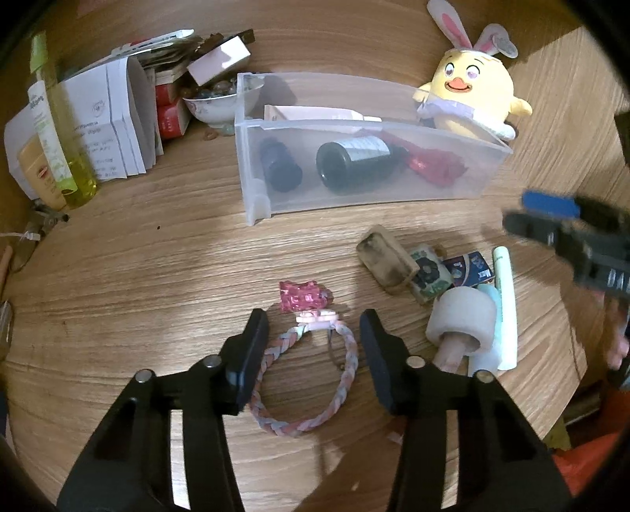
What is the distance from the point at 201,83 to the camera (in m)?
0.206

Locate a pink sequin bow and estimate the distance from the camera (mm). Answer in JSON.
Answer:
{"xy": [301, 295], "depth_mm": 136}

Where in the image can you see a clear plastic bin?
(366,193)

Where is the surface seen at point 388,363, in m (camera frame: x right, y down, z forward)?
(0.026, 0.038, 0.076)

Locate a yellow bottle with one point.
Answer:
(59,134)

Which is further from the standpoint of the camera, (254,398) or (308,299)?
(308,299)

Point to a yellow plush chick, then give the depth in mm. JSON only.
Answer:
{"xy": [471, 95], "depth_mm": 240}

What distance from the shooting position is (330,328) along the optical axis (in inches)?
4.95

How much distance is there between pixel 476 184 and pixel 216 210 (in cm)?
24.9

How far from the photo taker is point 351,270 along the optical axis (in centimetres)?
15.4

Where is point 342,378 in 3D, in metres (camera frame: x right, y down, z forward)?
(0.014, 0.061, 0.108)

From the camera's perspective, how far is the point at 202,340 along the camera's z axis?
11.7 cm

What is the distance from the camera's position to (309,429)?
0.091 metres

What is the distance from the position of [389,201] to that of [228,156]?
16.6 cm

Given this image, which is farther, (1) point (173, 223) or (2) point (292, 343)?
(1) point (173, 223)

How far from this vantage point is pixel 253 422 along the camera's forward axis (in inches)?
3.70

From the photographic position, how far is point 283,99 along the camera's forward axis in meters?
0.231

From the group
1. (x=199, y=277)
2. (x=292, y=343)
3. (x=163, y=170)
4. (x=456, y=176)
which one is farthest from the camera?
(x=163, y=170)

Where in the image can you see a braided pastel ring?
[307,378]

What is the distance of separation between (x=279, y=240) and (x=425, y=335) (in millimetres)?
113

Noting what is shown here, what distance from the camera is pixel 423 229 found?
0.609 feet

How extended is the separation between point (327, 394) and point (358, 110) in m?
0.302

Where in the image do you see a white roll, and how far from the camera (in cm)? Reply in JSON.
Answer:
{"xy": [461, 321], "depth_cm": 10.1}
